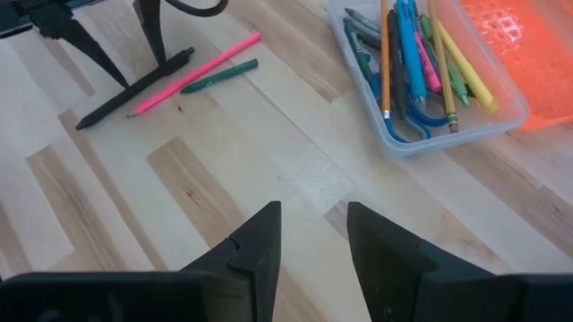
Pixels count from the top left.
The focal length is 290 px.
Depth to the point at (483, 50), please.
Roughly 28.3 centimeters.
Find the distance between the point at (376, 16) and the camera.
Roughly 35.1 centimeters.
Tell me if the point at (312, 133) is beyond 13 centimeters from the camera. Return a boolean.
True
Q: distance between the point at (376, 16) and the point at (316, 38)?
Roughly 8.2 centimeters.
Which of the point at (316, 38) or the point at (387, 149) is the shorter distance from the camera?
The point at (387, 149).
How far is the point at (179, 92) from me, looking through this camera?
Roughly 30.7 centimeters.
distance camera the point at (395, 109)
Roughly 28.8 centimeters.
